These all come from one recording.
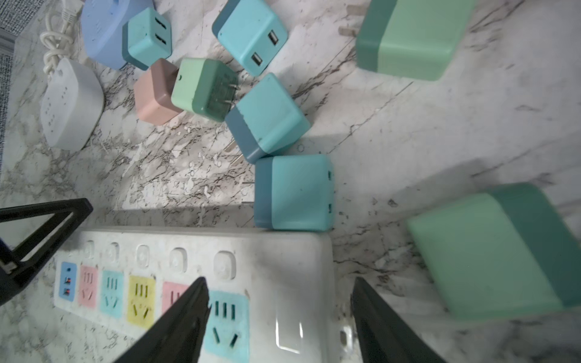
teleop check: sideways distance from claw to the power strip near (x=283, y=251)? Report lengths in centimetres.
right: 0.2

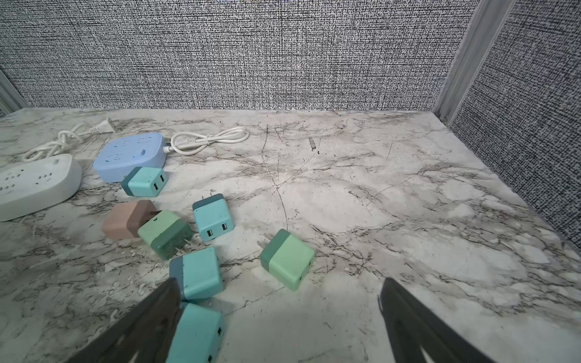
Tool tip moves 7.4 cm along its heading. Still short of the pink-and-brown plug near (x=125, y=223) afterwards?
Yes.

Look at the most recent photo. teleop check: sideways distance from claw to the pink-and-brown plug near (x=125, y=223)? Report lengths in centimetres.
left: 18.3

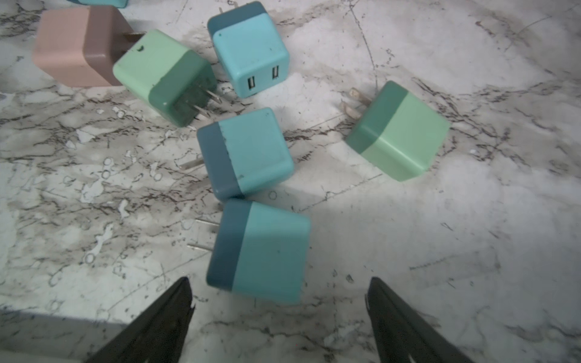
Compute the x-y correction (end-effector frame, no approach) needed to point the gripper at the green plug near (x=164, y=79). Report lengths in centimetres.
left: 6.7 and up: 8.0

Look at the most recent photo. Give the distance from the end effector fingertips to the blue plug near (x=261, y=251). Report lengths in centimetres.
1.8

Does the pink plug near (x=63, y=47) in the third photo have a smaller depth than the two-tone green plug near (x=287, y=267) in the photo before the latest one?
Yes.

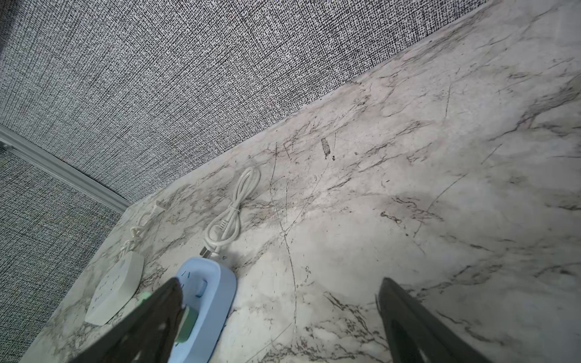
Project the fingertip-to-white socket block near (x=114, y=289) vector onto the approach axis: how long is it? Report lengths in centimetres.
17.0

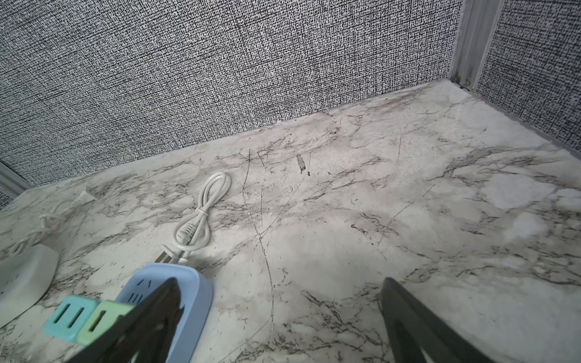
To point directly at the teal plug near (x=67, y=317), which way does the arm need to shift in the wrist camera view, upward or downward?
down

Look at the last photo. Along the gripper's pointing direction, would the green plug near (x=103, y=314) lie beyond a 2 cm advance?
Yes.

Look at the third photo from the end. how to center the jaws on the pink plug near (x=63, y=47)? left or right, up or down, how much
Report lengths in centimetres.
left: 13.0 and up: 9.6

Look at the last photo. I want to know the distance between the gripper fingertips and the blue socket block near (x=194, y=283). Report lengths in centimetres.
14.6

